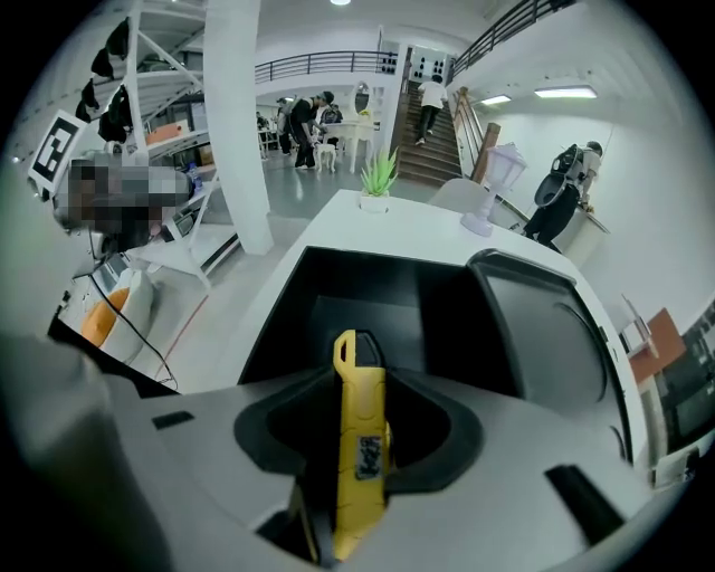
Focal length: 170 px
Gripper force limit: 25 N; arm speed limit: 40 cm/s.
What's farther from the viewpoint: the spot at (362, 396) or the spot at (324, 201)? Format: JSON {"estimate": "spot at (324, 201)"}
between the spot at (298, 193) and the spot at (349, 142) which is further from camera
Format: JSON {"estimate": "spot at (349, 142)"}
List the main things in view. In view are a gripper, a yellow tool, an open black box, a white table, a potted plant, a pale lamp-shaped object, a staircase, shelving and several people.
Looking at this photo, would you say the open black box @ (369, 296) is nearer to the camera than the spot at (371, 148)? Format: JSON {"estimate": true}
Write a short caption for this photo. Gripper holding a yellow tool above a black box
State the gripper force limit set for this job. The gripper force limit is 25 N.
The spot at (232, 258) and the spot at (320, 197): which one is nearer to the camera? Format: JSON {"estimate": "spot at (232, 258)"}
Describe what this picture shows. A gripper holds a yellow tool over an open black box on a white table, with people, a staircase and shelving in the large room behind.
